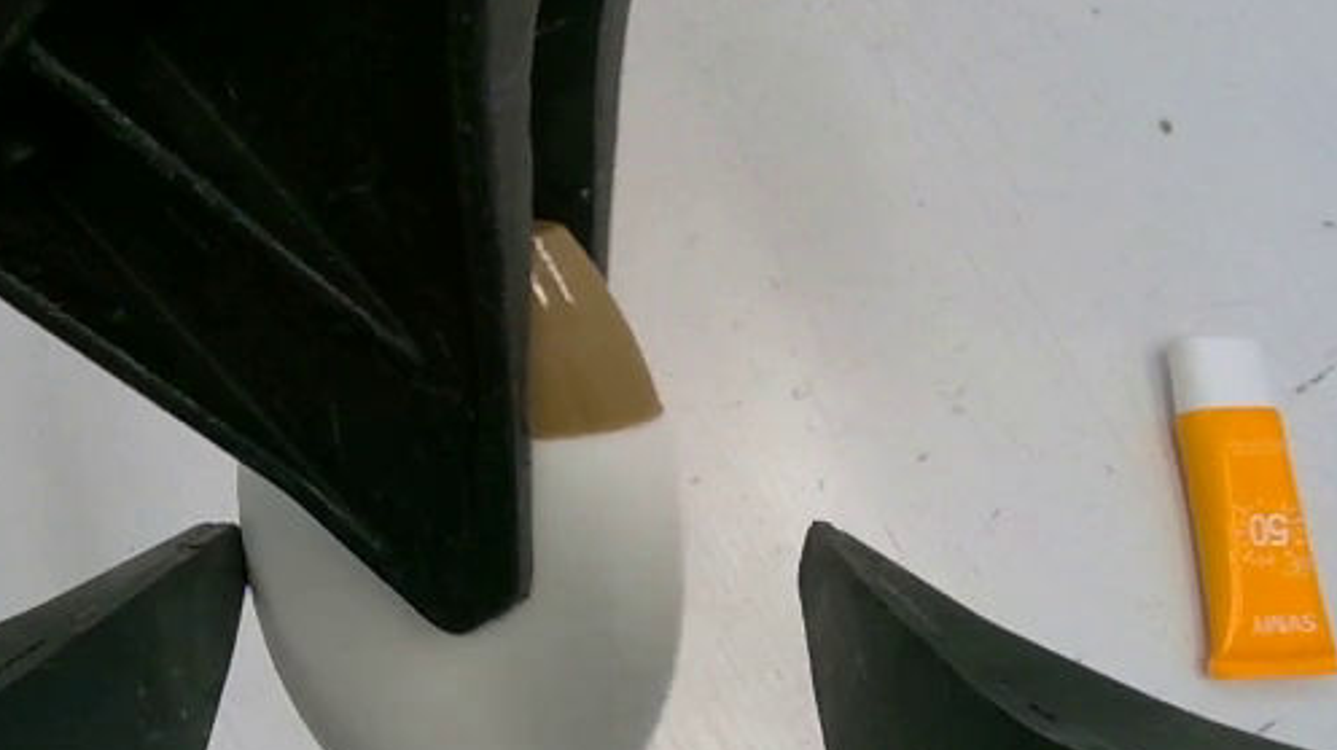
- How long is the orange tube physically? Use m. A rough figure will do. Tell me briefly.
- It measures roughly 0.11 meters.
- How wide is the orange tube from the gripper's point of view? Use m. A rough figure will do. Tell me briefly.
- 0.03 meters wide.
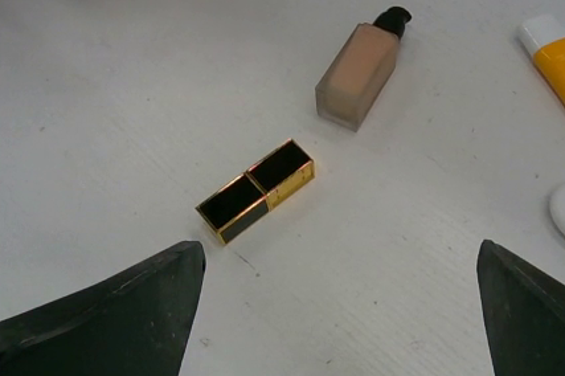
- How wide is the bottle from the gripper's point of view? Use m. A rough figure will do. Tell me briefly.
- 0.04 meters wide.
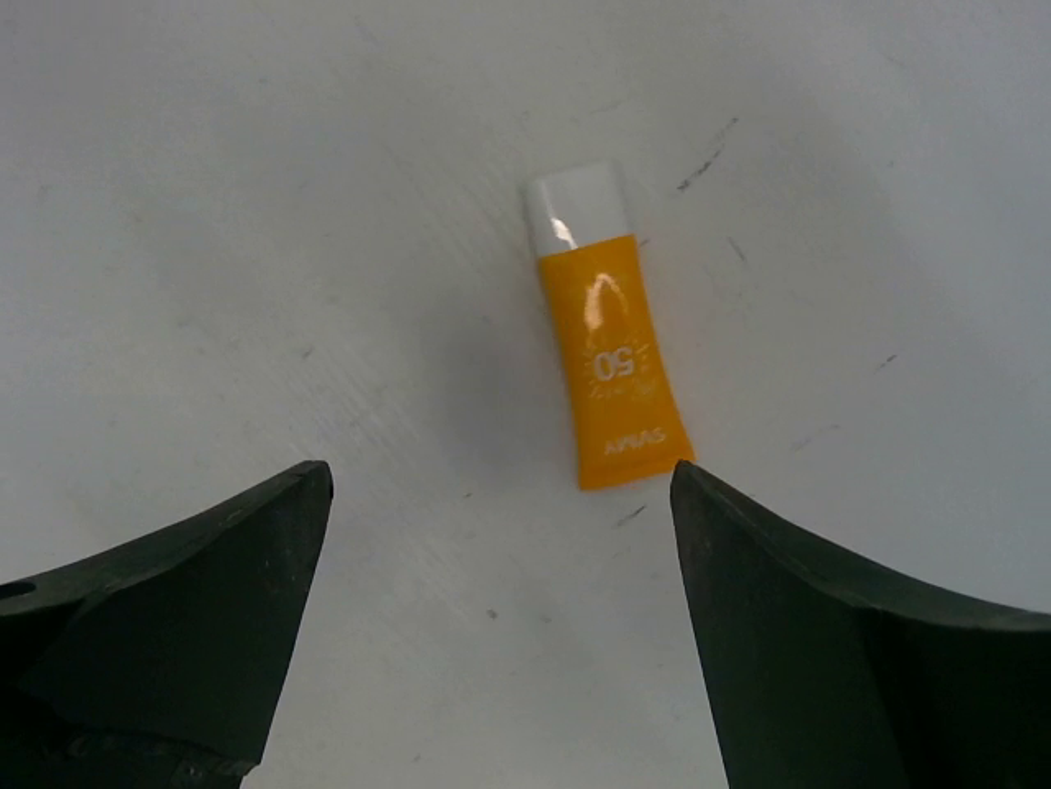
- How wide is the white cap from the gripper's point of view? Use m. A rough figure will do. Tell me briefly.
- 0.03 meters wide.
